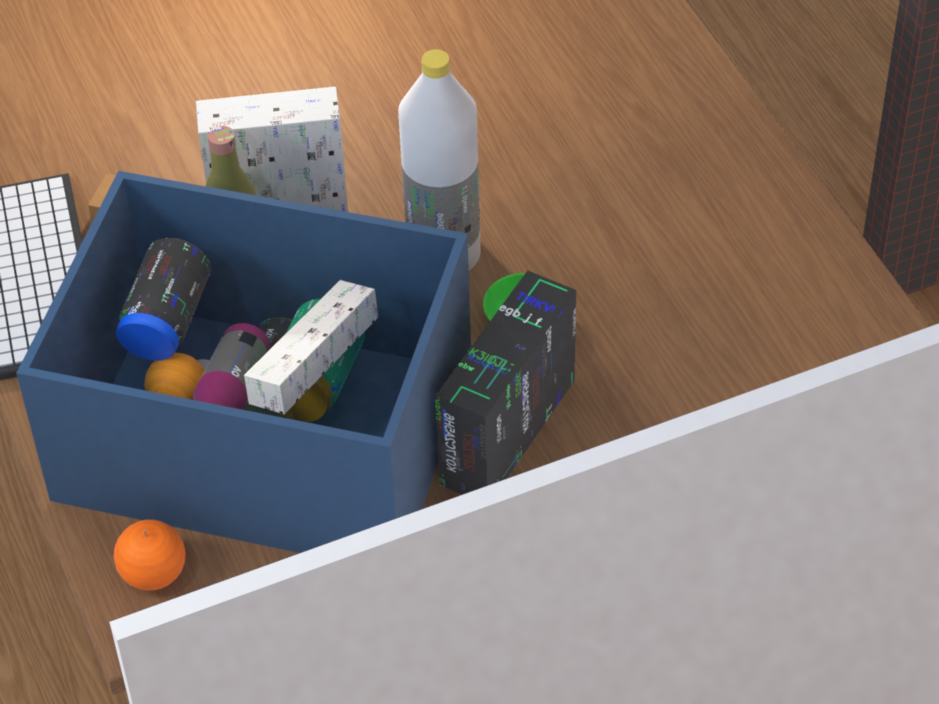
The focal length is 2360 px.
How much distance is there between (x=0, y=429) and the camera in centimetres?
384.0

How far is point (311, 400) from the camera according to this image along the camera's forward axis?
8.343ft

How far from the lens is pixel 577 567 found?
218.3cm

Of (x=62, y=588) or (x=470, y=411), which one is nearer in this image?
(x=470, y=411)

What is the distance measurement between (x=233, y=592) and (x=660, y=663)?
0.56 metres

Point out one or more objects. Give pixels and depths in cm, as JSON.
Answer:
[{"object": "bottle", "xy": [440, 153], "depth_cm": 262.9}, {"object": "box", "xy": [506, 385], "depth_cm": 247.7}]

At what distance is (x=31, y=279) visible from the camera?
2.78m

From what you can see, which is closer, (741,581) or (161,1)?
(741,581)

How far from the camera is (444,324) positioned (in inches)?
98.55

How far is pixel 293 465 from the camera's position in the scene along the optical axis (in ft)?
7.92

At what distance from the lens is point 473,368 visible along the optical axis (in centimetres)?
249.2

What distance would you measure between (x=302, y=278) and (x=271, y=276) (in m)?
0.04

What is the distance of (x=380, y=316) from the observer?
2662 millimetres

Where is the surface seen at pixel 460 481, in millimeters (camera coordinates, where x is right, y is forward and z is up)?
(-10, 2562, -141)

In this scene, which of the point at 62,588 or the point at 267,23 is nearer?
the point at 267,23

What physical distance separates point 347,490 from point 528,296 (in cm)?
30.8

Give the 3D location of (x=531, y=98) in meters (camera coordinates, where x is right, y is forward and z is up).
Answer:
(0.079, 2.983, 0.322)

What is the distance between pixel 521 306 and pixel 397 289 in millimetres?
155
